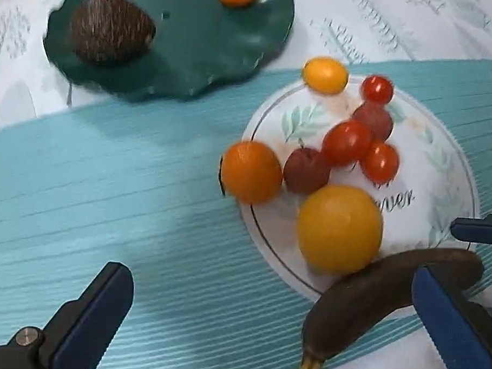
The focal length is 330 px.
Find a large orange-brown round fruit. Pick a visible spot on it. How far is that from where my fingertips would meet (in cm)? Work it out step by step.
Where the fingertips would meet: pixel (268, 258), depth ≈ 13.1 cm
Large orange-brown round fruit: pixel (250, 172), depth ≈ 18.9 cm
Ahead = object depth - fingertip depth = 18.9 - 13.1 = 5.8 cm
Right of the fingertips ≈ -1.0 cm
Down from the fingertips ≈ -3.4 cm
Total distance = √(ahead² + right² + down²) = √(5.8² + (-1.0)² + (-3.4)²) = 6.8 cm
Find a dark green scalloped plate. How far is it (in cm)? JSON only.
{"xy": [205, 43], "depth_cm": 27.3}
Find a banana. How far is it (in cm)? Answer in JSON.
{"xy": [356, 302], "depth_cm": 16.5}
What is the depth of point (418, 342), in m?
0.185
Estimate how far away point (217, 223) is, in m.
0.208
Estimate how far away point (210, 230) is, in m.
0.205
